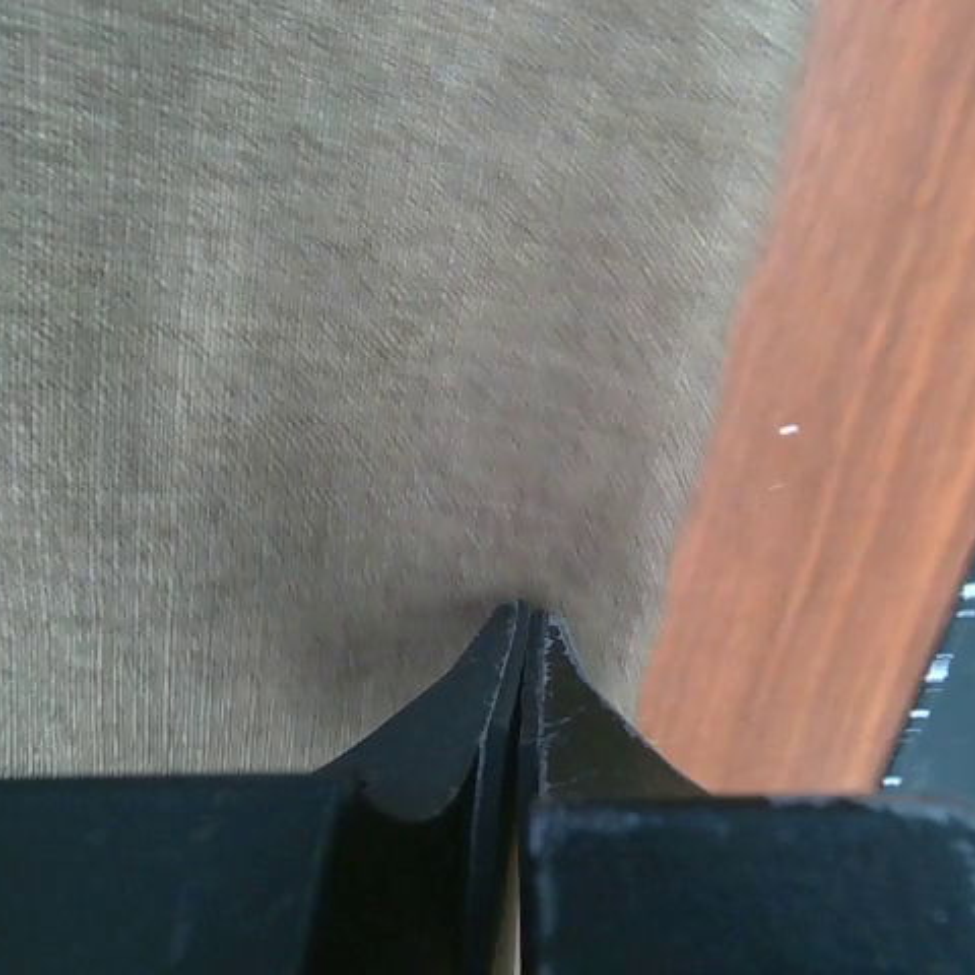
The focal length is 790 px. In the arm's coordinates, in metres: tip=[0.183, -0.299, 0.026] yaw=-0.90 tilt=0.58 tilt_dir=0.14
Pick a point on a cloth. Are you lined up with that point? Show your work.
Cloth: pixel (323, 305)
Going straight down, the gripper lands at: (516, 602)
Gap right in the image ≈ -0.031 m
Gap up in the image ≈ 0.059 m
Image right, in the arm's axes = (cos(yaw), sin(yaw)) = (cos(-0.90), sin(-0.90)) = (0.622, -0.783)
Image up, in the arm's axes = (-sin(yaw), cos(yaw)) = (0.783, 0.622)
Move = gap right * image right + gap up * image up = -0.031 * (0.622, -0.783) + 0.059 * (0.783, 0.622) = (0.027, 0.061) m
Target = tip + move = (0.183, -0.299) + (0.027, 0.061) = (0.210, -0.238) m
Distance to move = sqrt(0.027^2 + 0.061^2) = 0.067 m
Lined up (within 0.02 m)? 0.067 >= 0.02, so no
